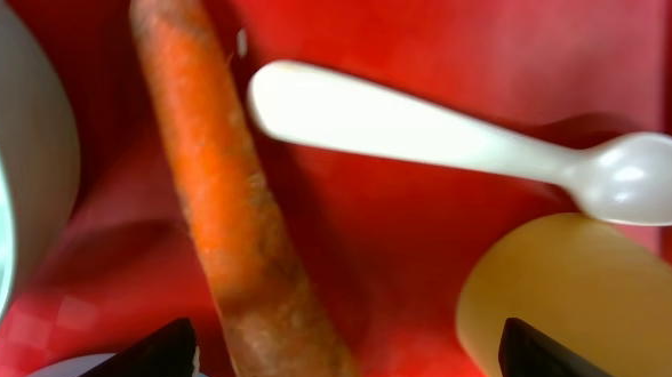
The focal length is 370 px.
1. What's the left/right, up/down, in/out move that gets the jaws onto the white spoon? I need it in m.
Right: 0.096 meters, up: 0.026 meters, forward: 0.042 meters.
